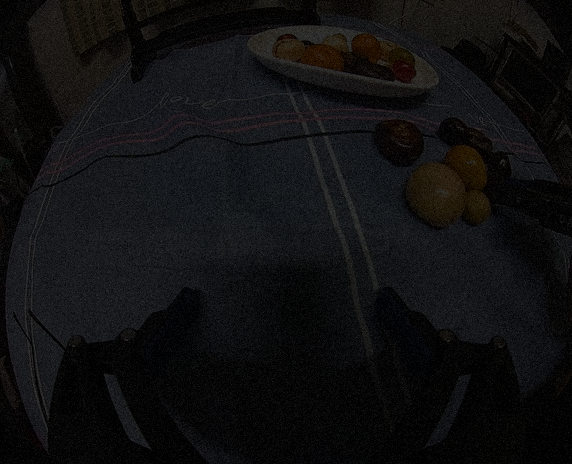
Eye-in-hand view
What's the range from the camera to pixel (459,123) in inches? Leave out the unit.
5.8
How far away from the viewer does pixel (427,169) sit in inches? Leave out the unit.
4.7
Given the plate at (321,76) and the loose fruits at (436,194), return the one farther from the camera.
plate
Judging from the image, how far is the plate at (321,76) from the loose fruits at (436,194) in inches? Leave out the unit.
5.5
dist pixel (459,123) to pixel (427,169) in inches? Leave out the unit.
4.2
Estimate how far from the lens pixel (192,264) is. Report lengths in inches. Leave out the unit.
4.5
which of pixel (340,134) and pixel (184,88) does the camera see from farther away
pixel (184,88)
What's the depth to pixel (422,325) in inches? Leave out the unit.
2.7
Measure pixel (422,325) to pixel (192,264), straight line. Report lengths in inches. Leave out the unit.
4.6
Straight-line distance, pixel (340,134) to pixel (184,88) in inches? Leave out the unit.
7.5
